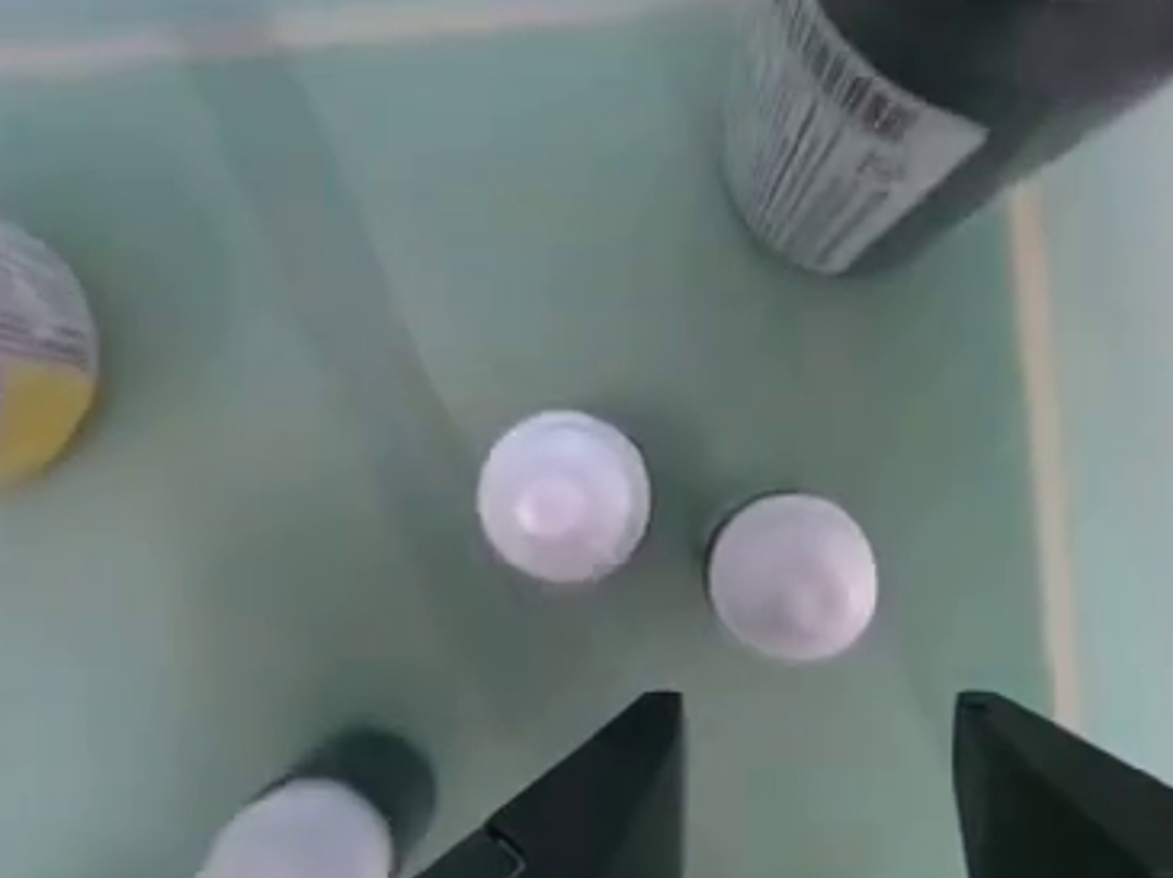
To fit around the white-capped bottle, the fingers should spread 0.7 inches.
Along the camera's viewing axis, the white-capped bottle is 4.0 inches out.
